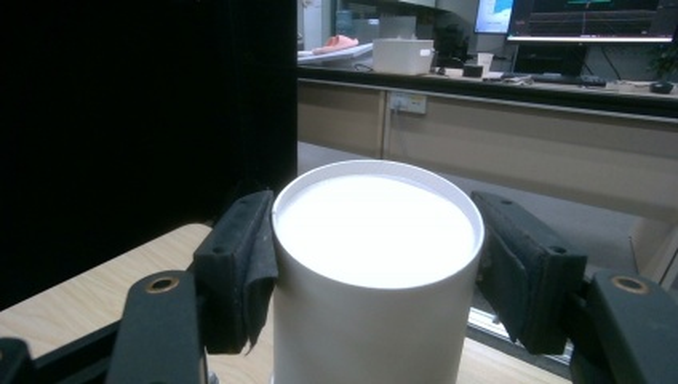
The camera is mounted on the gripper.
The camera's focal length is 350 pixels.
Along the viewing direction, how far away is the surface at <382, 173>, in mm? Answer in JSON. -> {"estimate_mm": 113}
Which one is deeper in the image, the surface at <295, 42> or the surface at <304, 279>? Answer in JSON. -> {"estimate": "surface at <295, 42>"}
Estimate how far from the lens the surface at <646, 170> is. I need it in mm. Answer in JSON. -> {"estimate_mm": 1111}
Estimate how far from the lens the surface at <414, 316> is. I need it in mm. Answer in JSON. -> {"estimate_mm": 74}
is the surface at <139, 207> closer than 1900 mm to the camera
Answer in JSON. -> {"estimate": true}
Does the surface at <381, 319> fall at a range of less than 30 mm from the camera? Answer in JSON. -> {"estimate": false}
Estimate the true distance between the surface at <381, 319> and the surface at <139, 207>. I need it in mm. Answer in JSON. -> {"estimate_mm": 1343}
